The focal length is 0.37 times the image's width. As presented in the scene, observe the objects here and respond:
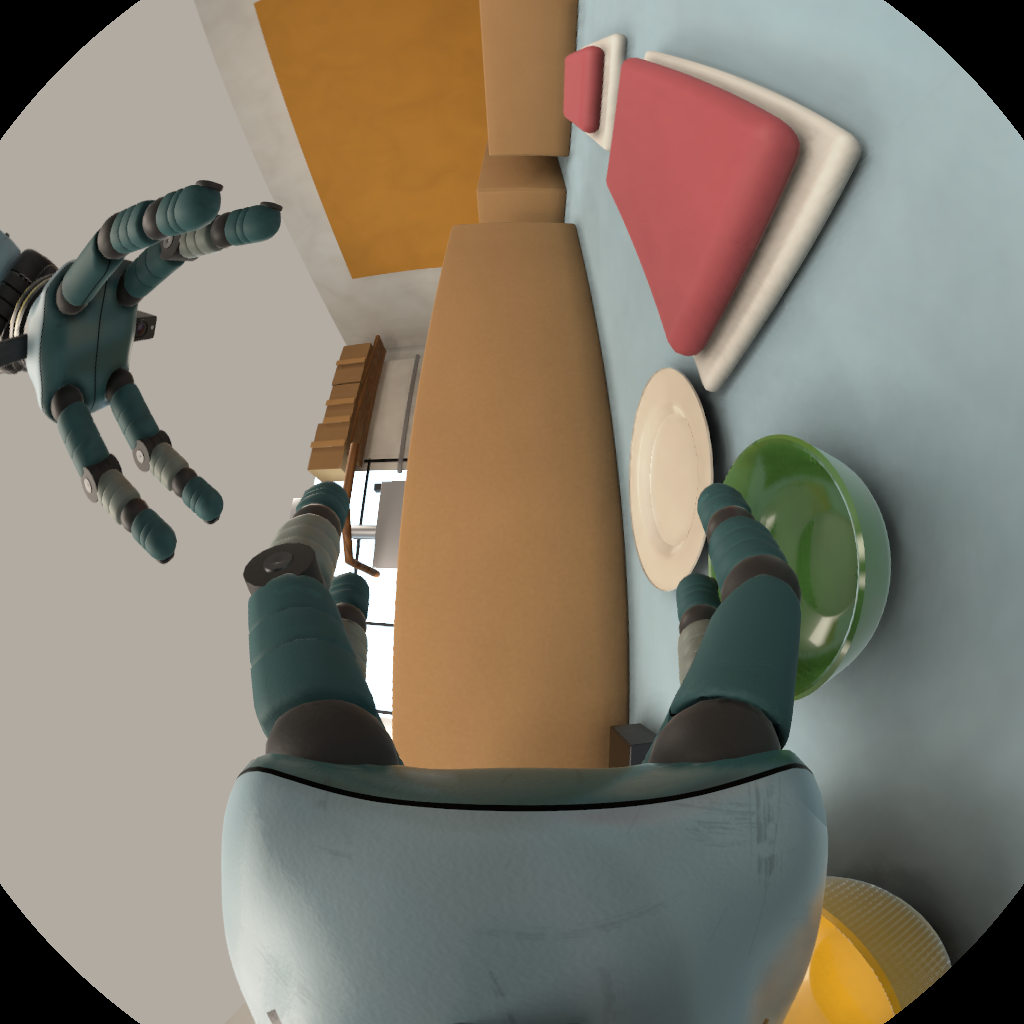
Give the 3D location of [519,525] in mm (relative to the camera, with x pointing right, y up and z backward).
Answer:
(9, -16, -460)

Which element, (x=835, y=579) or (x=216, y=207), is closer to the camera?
(x=216, y=207)

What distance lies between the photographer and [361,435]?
3.35 metres

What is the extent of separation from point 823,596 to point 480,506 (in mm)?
393

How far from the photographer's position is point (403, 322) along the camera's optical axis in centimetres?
371.8

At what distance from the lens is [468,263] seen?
0.63 metres

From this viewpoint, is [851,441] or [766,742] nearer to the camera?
[766,742]

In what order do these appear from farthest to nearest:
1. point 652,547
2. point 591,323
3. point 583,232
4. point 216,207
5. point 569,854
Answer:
point 583,232, point 591,323, point 652,547, point 216,207, point 569,854

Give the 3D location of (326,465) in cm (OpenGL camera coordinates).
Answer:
(-161.6, 40.5, -304.1)

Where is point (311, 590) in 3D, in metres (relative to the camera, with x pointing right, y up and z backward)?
(-0.038, -0.015, -0.065)

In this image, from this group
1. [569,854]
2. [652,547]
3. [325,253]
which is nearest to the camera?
[569,854]

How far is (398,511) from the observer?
2.44 meters

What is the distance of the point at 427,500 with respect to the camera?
473 mm

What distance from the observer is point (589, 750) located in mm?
373

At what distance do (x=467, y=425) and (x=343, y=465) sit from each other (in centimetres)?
294.2

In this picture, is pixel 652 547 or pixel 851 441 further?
pixel 652 547

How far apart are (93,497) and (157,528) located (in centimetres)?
4.5

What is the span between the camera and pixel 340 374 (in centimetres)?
336.3

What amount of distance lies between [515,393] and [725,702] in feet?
1.70

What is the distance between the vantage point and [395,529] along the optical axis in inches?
94.52

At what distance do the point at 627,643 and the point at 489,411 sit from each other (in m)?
0.35

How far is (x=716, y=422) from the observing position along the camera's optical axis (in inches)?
8.70

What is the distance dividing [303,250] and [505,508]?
3793mm
